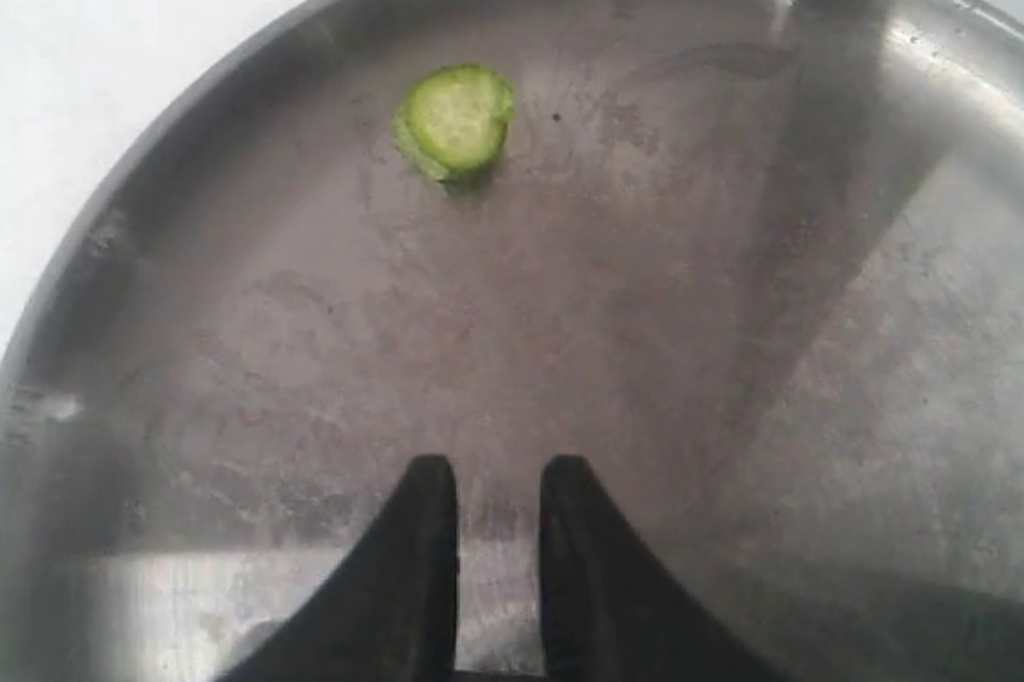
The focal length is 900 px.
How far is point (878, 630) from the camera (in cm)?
16.8
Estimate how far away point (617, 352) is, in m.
0.180
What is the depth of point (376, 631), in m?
0.076
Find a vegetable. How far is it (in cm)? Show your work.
Position in the image: (451, 121)
Endpoints: (414, 164), (500, 77)
Size in the image = sqrt((500 - 414)^2 + (164 - 77)^2) = 122 px
Actual size: about 2.6 cm
Distance = focal length * actual size / size in the image = 900 * 2.6 / 122 = 19.2 cm
